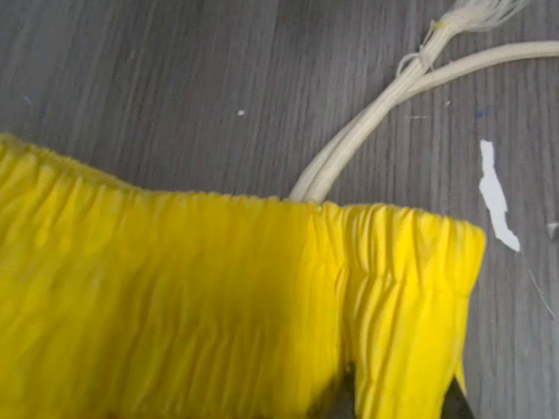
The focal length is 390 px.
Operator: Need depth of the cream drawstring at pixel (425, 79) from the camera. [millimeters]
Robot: around 117mm
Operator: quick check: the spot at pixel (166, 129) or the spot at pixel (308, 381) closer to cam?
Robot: the spot at pixel (308, 381)
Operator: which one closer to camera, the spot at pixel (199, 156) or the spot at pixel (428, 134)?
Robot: the spot at pixel (428, 134)
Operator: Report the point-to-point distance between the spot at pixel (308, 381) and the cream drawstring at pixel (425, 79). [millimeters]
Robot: around 90mm
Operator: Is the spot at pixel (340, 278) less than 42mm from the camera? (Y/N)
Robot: N
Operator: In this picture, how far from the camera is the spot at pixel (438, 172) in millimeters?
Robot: around 113mm
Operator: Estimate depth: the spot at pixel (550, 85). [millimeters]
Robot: around 104mm
